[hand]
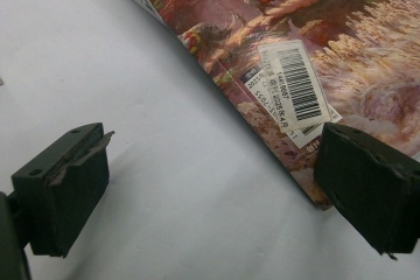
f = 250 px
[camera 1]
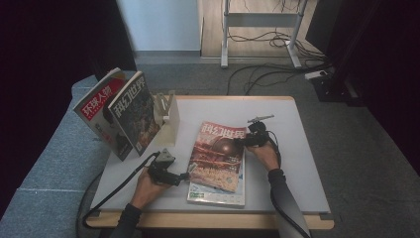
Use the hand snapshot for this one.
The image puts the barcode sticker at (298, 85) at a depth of 12 cm.
